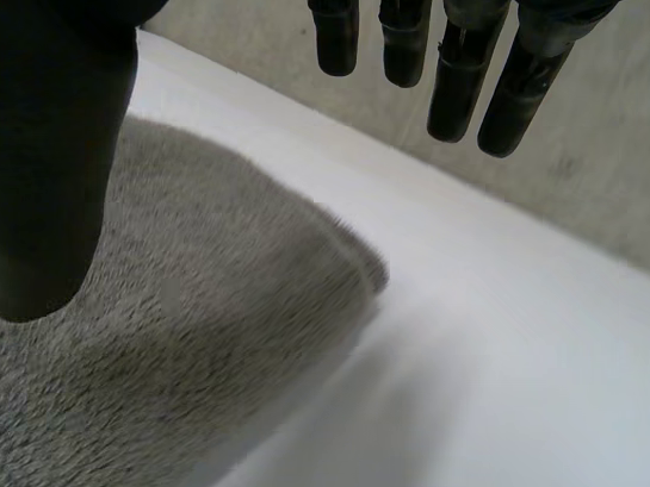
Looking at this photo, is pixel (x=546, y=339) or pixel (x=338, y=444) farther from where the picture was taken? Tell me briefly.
Pixel (x=546, y=339) is the more distant one.

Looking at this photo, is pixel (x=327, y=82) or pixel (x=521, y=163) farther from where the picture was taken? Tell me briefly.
Pixel (x=327, y=82) is the more distant one.

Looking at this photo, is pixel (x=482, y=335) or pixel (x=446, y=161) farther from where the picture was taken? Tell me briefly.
Pixel (x=446, y=161) is the more distant one.

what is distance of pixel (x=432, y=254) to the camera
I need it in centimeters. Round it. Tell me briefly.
I'd estimate 46 cm.

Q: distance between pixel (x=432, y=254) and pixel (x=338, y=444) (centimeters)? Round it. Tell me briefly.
My estimate is 24 cm.

